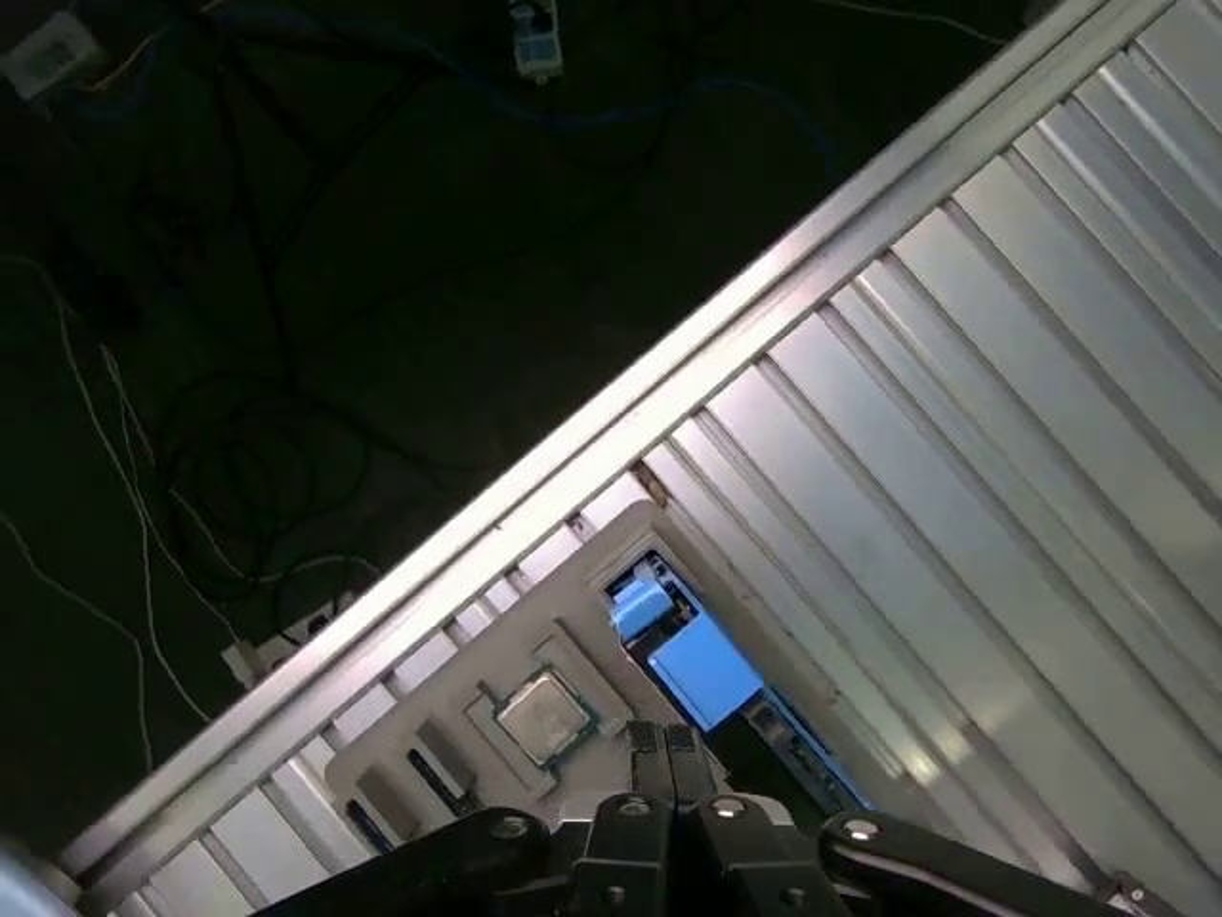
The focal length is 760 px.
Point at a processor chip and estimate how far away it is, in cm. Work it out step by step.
Pixel: (541, 717)
Opposite edges: (518, 689), (569, 746)
Size in the image = √((569 - 518)² + (746 - 689)²) = 76 px
True size ≈ 3.5 cm
Depth = focal length · true size / size in the image = 760 · 3.5 / 76 = 35.0 cm
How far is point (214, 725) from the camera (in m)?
0.370
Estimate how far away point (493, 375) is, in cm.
120.9
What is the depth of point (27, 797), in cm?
123.2
